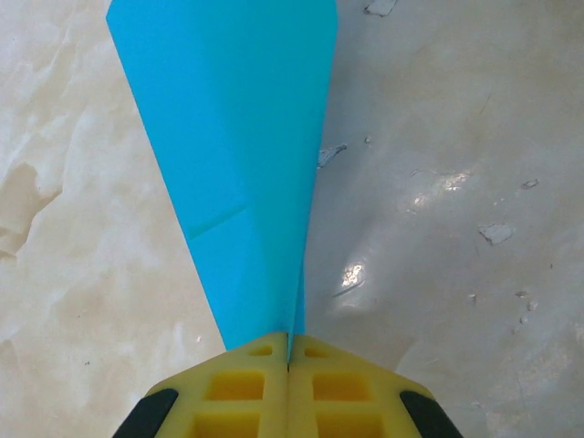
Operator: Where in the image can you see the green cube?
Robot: no green cube visible
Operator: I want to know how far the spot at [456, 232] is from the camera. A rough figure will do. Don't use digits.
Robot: one hundred three millimetres
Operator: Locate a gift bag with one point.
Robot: no gift bag in this image
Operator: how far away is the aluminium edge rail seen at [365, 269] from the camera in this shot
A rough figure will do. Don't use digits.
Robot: aluminium edge rail not found
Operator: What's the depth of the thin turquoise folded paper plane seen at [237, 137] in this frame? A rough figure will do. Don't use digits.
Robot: one hundred nineteen millimetres
